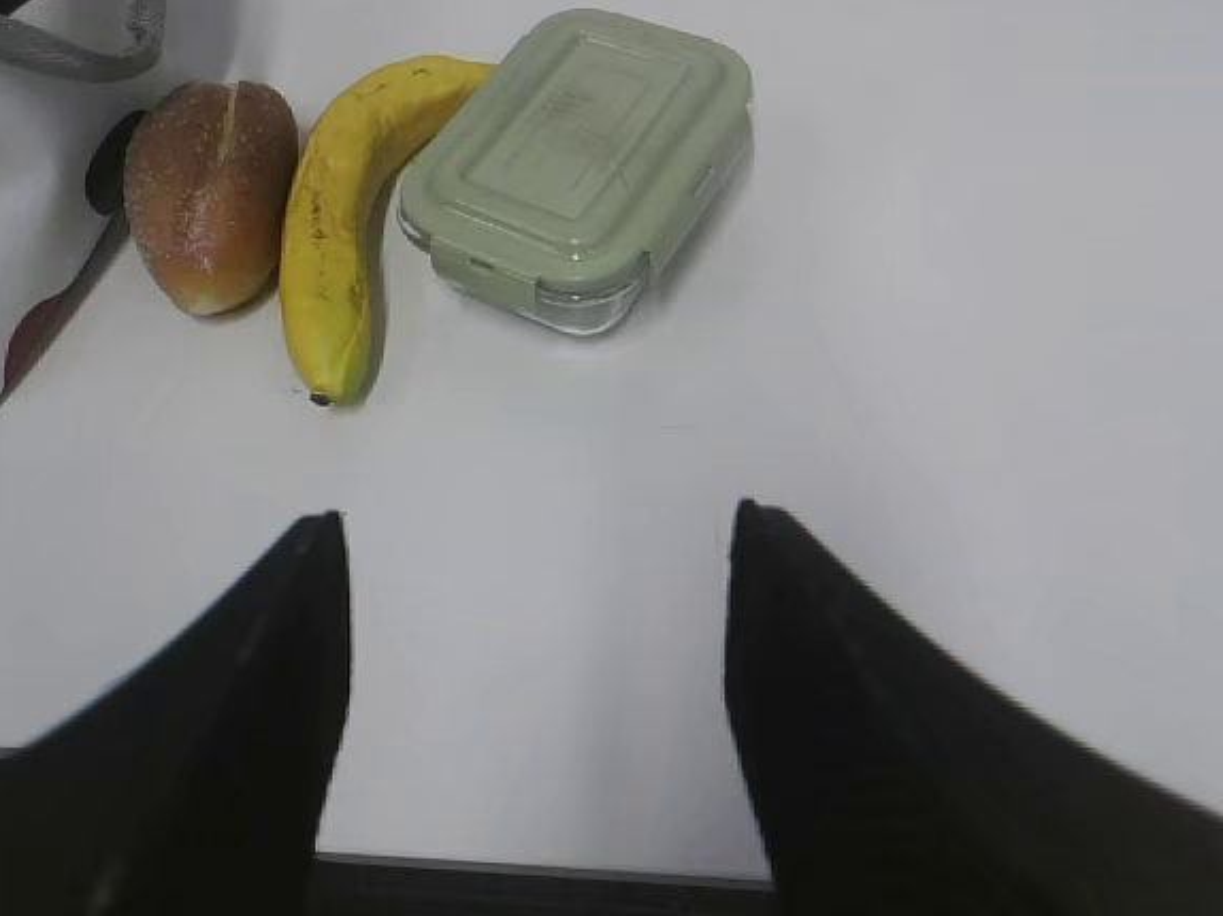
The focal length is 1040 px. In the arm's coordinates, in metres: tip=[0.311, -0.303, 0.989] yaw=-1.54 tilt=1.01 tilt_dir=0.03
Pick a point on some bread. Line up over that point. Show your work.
Bread: at (212, 192)
Where the gripper would land: (524, 875)
Gap right in the picture ≈ -0.120 m
Gap up in the picture ≈ 0.240 m
Picture right, in the arm's axes = (cos(yaw), sin(yaw)) = (cos(-1.54), sin(-1.54)) = (0.031, -1.000)
Picture up, in the arm's axes = (-sin(yaw), cos(yaw)) = (1.000, 0.031)
Move = gap right × picture right + gap up × picture up = -0.120 × (0.031, -1.000) + 0.240 × (1.000, 0.031) = (0.236, 0.127) m
New position = tip + move = (0.311, -0.303) + (0.236, 0.127) = (0.547, -0.176) m
Length of the move = √(0.236² + 0.127²) = 0.268 m
Lined up before moving (within 0.02 m)? 0.268 ≥ 0.02, so no
